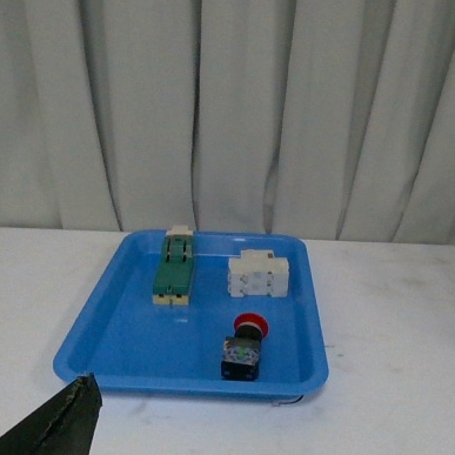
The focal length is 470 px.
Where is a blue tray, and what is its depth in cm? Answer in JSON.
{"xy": [116, 335], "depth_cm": 52.7}
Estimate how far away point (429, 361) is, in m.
0.509
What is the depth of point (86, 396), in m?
0.093
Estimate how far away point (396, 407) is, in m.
0.449
